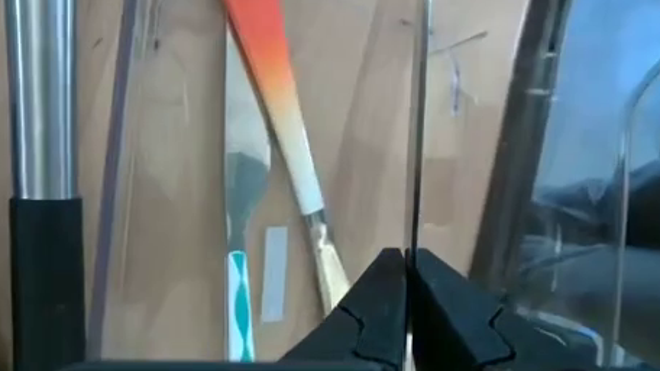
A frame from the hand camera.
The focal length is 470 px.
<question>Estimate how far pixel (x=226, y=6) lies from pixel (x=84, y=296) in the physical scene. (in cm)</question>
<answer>11.7</answer>
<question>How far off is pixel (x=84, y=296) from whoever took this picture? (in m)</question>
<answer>0.160</answer>
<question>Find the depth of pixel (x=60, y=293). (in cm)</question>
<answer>15.3</answer>
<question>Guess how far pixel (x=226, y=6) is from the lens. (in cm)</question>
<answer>18.6</answer>
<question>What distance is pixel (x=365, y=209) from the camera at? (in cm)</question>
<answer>21.7</answer>
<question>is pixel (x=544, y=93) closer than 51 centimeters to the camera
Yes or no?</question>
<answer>yes</answer>
